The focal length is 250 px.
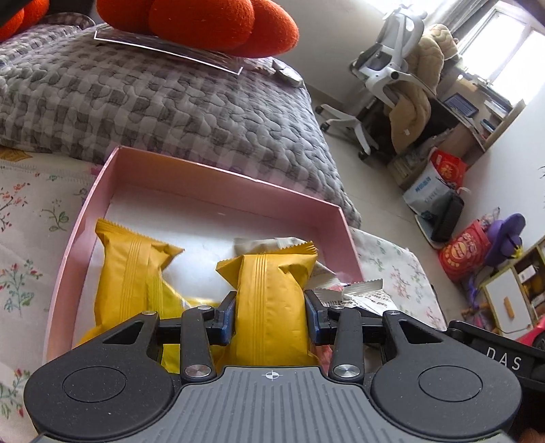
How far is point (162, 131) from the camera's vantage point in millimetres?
224

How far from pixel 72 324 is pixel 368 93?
2168mm

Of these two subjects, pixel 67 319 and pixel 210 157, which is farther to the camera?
pixel 210 157

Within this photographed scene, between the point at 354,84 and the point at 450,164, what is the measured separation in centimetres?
120.5

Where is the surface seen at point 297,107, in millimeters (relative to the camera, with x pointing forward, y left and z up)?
(388, -41, 215)

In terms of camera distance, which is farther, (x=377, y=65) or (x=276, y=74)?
(x=377, y=65)

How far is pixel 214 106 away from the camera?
0.824 ft

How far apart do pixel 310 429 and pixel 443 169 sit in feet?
5.630

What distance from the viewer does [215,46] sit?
264mm

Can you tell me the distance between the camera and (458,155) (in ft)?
4.568

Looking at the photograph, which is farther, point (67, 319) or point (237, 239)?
point (237, 239)

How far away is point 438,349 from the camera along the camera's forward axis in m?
0.060

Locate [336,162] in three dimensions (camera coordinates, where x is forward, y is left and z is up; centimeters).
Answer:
(133.7, -34.8, 40.3)

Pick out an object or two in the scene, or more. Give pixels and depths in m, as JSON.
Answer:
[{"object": "yellow snack packet", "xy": [269, 307], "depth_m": 0.125}, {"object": "pink box", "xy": [218, 184], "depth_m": 0.243}]

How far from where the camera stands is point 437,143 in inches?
54.65

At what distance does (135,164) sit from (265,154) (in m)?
0.139

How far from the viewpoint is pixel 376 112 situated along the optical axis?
156.9cm

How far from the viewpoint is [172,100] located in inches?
8.93
